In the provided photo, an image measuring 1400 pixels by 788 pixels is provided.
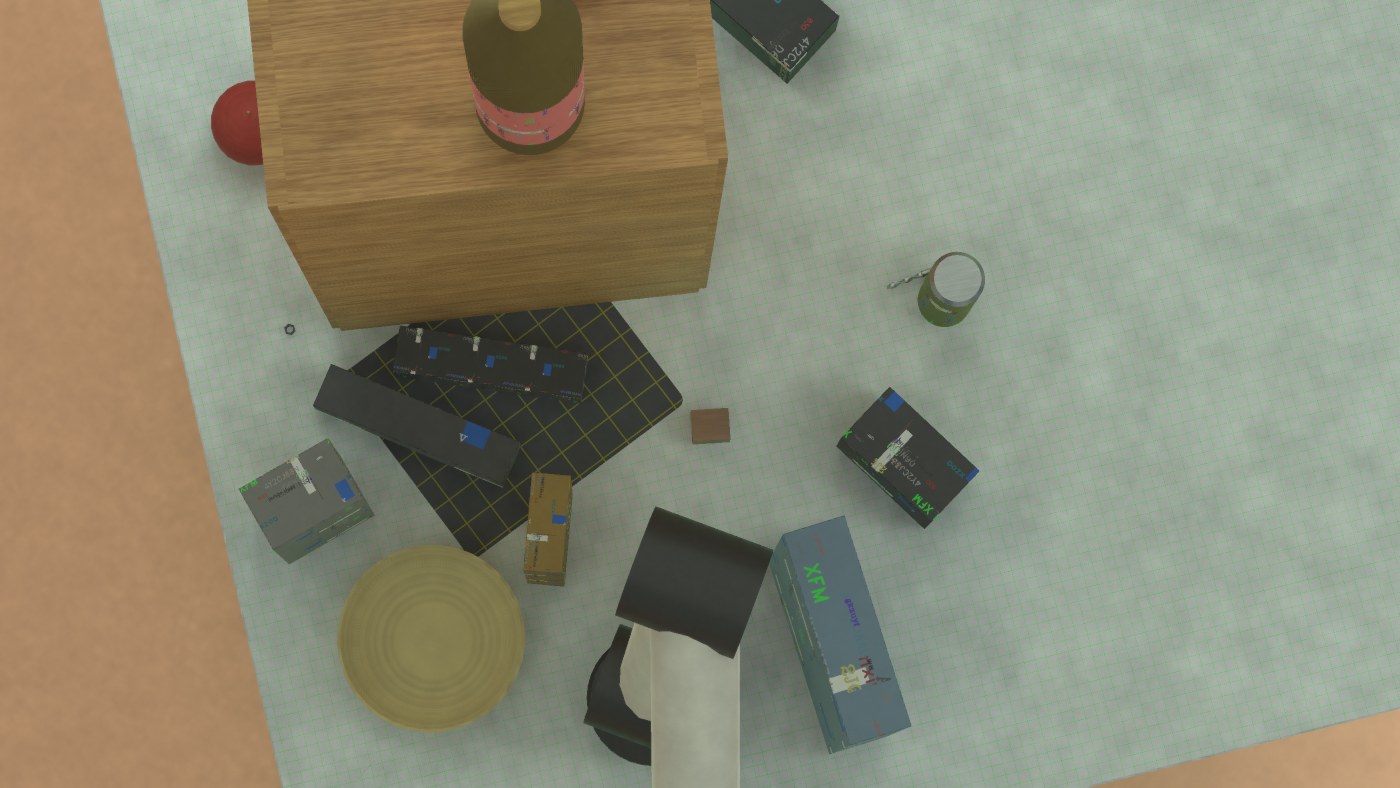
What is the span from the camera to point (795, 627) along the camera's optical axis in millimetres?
3207

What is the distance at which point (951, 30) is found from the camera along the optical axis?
11.071ft

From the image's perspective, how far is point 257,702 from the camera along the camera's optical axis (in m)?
4.183

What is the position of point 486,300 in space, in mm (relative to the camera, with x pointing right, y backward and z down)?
(-204, -3236, -90)

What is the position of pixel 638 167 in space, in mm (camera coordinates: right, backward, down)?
(-49, -2704, -181)

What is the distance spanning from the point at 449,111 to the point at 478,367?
1.979 ft

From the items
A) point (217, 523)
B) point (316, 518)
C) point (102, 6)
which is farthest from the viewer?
point (217, 523)

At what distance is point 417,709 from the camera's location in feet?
10.677

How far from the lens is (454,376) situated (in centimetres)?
327.3

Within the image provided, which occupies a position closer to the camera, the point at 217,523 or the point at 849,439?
the point at 849,439

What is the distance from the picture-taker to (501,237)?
2.919m

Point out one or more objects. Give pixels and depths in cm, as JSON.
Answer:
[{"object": "box", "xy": [548, 529], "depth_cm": 313.2}]

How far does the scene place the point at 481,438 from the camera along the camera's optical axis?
3.269 meters

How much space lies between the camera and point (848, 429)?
10.886 feet

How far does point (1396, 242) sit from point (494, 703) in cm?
100.2

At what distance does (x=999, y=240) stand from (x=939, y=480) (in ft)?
0.871

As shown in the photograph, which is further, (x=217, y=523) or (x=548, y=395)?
(x=217, y=523)

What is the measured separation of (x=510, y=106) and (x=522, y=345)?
2.515ft
